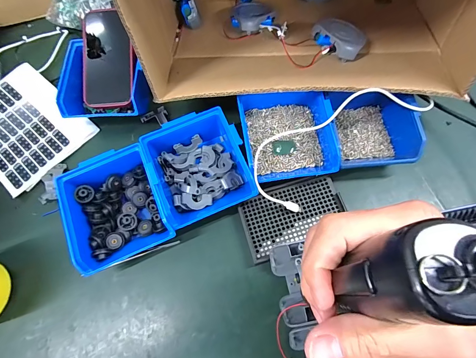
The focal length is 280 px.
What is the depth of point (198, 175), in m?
0.357
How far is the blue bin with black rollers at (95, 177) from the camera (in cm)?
37.9
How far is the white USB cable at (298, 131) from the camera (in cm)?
37.8
